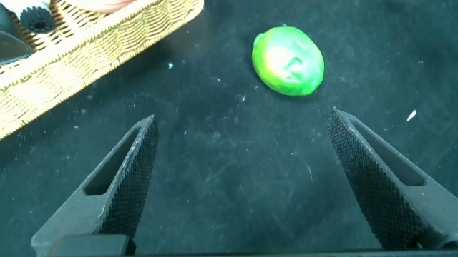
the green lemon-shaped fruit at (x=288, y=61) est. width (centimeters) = 7.5
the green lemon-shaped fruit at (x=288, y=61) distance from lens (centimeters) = 23.0
